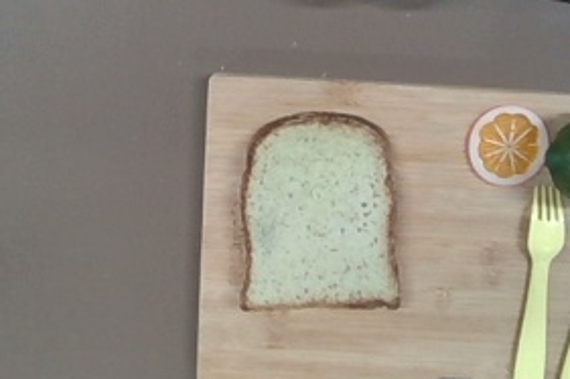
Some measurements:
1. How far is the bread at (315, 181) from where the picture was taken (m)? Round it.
I'd say 0.57 metres.
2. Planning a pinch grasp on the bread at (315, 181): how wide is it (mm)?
I'd put it at 109 millimetres.
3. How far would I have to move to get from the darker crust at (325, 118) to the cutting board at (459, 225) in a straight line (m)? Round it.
roughly 0.13 metres
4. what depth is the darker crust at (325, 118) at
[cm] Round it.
I'd estimate 56 centimetres.
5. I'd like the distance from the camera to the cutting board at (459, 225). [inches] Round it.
Roughly 22 inches from the viewpoint.
